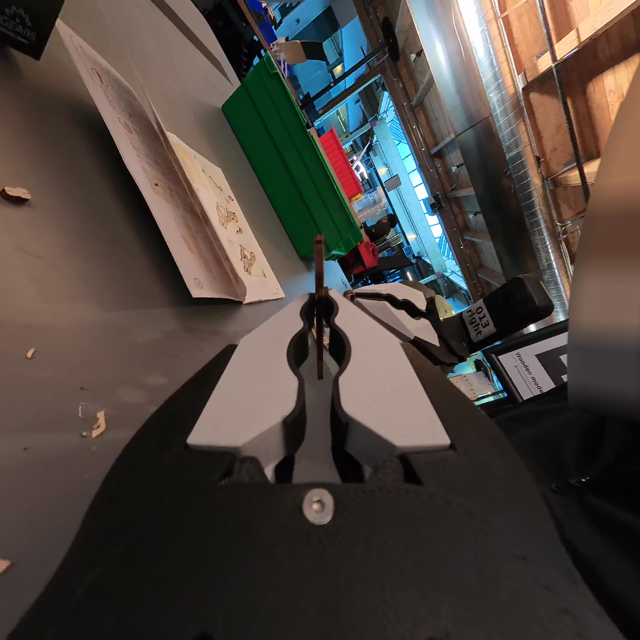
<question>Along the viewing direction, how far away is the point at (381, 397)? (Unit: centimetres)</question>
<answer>About 7.5 cm.</answer>
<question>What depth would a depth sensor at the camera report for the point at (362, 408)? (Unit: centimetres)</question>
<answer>About 7.2 cm.</answer>
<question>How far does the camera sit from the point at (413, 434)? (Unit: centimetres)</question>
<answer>About 6.5 cm.</answer>
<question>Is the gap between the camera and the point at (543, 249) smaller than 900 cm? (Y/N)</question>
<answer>Y.</answer>
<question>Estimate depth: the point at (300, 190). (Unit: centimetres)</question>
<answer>About 41.7 cm.</answer>
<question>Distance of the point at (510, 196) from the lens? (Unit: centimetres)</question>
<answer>About 373.1 cm.</answer>
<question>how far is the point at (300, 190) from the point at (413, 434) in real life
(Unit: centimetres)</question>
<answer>About 42.3 cm.</answer>
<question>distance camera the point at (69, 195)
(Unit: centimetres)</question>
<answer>About 13.0 cm.</answer>
